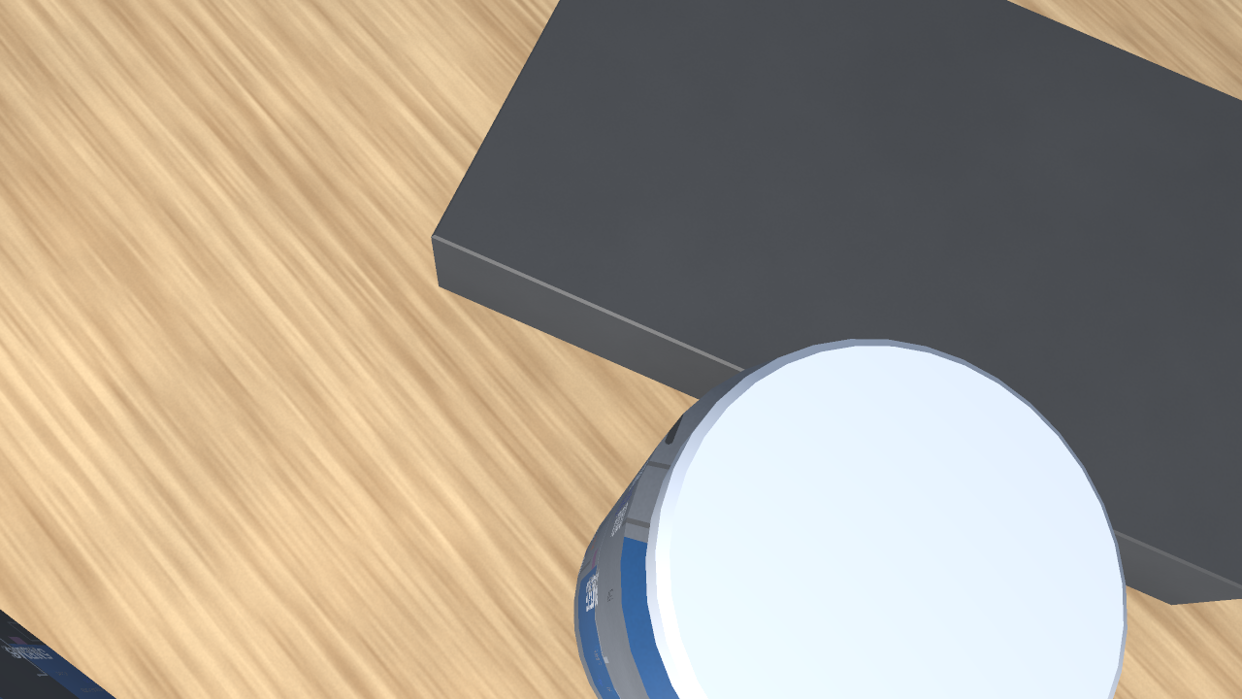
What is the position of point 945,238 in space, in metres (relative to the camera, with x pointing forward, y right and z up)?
(0.295, 0.100, 0.034)

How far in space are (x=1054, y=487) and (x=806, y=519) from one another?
4.5 cm

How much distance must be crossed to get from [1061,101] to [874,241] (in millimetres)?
88

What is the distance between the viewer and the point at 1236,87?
37.9 centimetres

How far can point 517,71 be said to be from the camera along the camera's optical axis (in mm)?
341

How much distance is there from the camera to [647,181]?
288 millimetres

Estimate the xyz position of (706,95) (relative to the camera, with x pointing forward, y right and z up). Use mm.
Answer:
(301, 27, 80)

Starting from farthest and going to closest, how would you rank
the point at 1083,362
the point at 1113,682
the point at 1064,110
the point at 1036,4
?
1. the point at 1036,4
2. the point at 1064,110
3. the point at 1083,362
4. the point at 1113,682

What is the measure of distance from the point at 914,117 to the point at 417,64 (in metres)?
0.171

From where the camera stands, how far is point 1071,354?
0.943ft

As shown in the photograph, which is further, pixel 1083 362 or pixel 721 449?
pixel 1083 362

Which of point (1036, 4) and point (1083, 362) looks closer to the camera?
point (1083, 362)

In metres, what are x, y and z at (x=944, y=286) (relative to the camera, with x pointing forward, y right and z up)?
(0.289, 0.098, 0.019)

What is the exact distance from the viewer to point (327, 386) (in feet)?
0.974

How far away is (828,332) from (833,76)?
8.9 centimetres

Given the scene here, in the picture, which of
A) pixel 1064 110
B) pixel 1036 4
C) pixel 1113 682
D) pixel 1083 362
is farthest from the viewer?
pixel 1036 4

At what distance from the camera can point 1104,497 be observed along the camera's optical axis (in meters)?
0.274

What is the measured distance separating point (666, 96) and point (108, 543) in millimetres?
212

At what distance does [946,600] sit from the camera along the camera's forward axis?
15.8 centimetres

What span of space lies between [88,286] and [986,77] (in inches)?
11.67

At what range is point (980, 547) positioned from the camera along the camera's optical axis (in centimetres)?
16.2

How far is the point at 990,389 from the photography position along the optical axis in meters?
0.171

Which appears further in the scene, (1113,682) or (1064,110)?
(1064,110)
